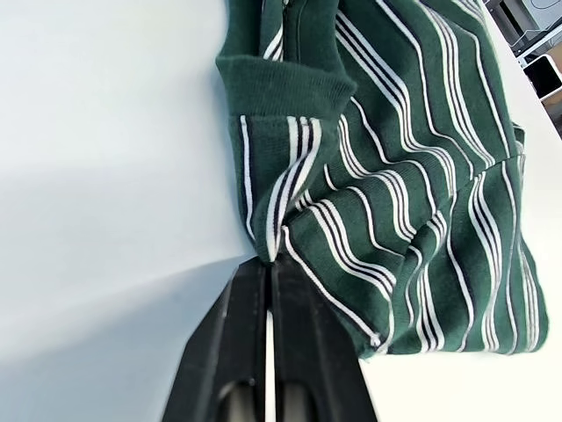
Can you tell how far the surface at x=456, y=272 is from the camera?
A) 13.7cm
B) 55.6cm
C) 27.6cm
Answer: A
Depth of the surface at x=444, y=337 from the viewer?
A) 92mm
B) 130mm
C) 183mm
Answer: B
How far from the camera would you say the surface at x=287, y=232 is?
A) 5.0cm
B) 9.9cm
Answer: B
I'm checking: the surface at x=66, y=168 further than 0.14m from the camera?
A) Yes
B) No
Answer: B
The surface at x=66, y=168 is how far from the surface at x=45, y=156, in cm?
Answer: 0.6cm
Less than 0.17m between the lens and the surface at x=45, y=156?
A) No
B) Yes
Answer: B
